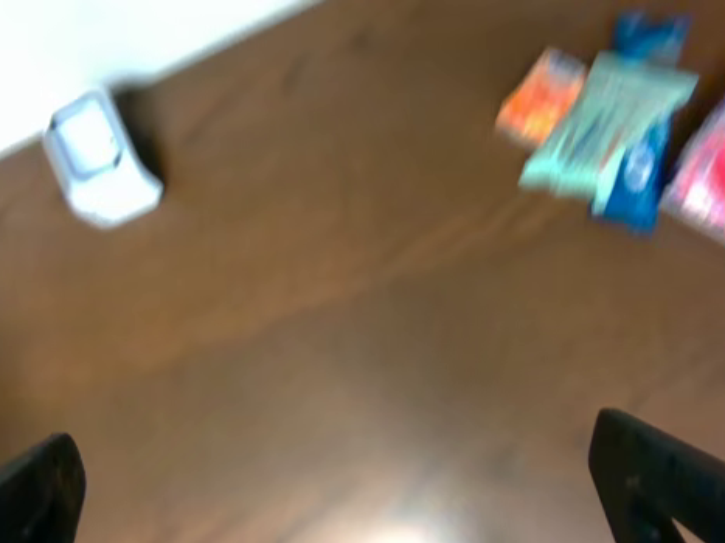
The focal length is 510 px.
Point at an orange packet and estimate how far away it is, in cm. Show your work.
Location: (537, 103)
Edge pixels: (523, 82), (564, 113)
Apparent size = √((564 − 523)² + (113 − 82)²) = 51 px
Actual size ≈ 4.8 cm
Distance = focal length × actual size ÷ apparent size = 510 × 4.8 ÷ 51 = 48.0 cm
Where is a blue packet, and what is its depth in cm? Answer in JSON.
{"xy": [648, 41], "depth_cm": 45.0}
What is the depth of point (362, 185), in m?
0.54
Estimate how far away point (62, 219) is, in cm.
64.8
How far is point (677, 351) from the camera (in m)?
0.43
